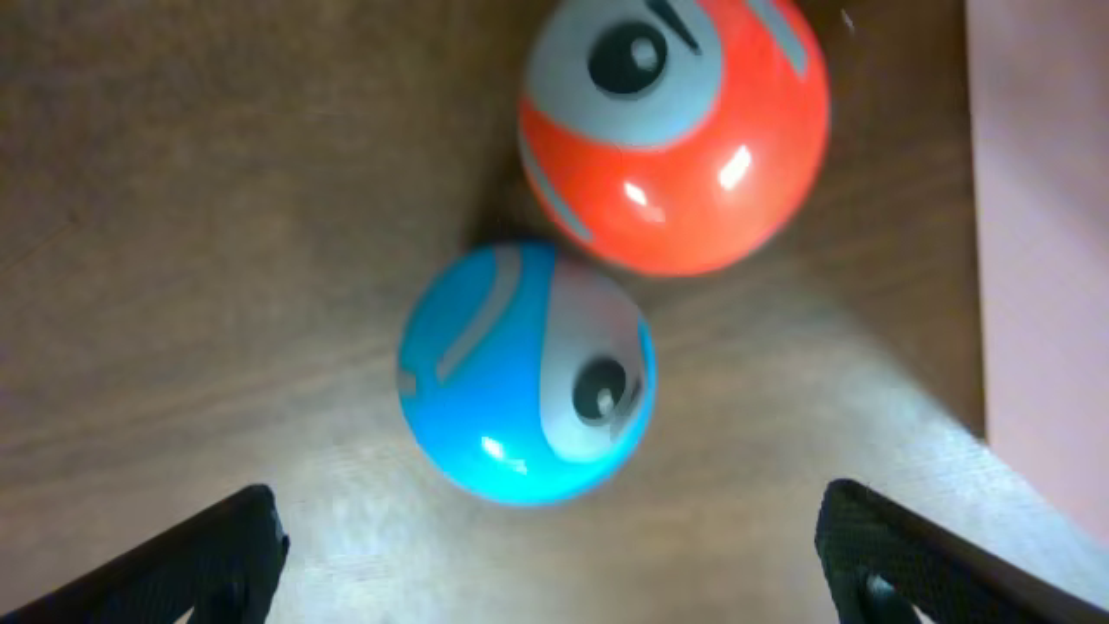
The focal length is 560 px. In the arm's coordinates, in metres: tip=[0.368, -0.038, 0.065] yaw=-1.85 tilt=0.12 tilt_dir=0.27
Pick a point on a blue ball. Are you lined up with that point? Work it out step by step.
Blue ball: pixel (525, 363)
Where the gripper would land: (558, 456)
Gap right in the image ≈ -0.006 m
Gap up in the image ≈ 0.019 m
Image right, in the arm's axes = (cos(yaw), sin(yaw)) = (cos(-1.85), sin(-1.85)) = (-0.276, -0.961)
Image up, in the arm's axes = (-sin(yaw), cos(yaw)) = (0.961, -0.276)
Move = gap right × image right + gap up × image up = -0.006 × (-0.276, -0.961) + 0.019 × (0.961, -0.276) = (0.020, 0.001) m
Goal = tip + move = (0.368, -0.038) + (0.020, 0.001) = (0.388, -0.037) m
Distance to move = √(0.020² + 0.001²) = 0.02002 m
Lined up (within 0.02 m)? 0.02002 ≥ 0.02, so no
